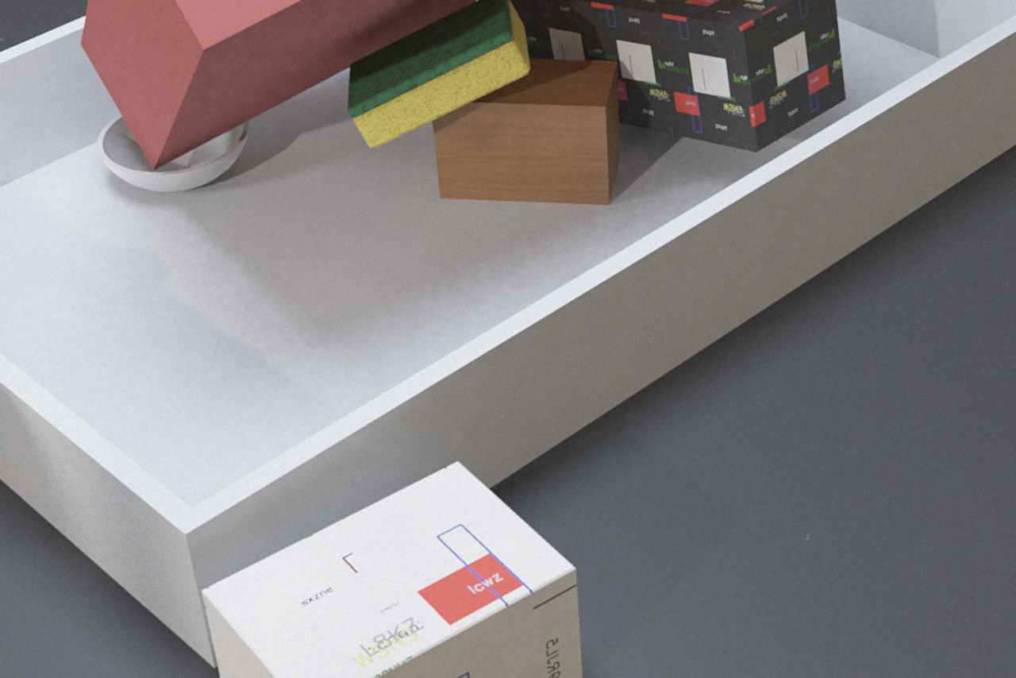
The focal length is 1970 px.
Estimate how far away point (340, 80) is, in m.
1.188
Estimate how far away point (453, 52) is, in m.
1.005
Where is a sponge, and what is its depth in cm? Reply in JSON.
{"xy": [436, 70], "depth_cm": 100.2}
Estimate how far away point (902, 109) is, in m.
0.994
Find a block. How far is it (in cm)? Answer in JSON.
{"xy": [535, 137], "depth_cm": 104.3}
